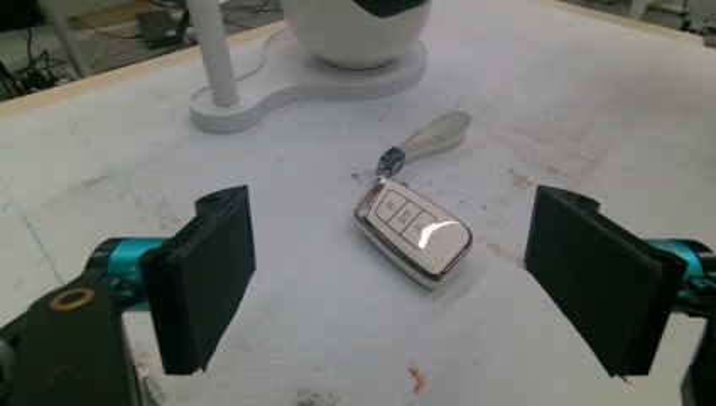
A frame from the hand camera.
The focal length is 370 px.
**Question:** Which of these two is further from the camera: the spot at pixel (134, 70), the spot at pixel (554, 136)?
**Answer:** spot at pixel (134, 70)

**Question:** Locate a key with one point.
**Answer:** (412, 232)

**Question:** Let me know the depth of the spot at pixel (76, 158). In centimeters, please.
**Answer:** 26.3

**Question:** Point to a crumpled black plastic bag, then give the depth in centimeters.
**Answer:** Not in frame

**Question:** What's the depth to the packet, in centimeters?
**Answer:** Packet not found

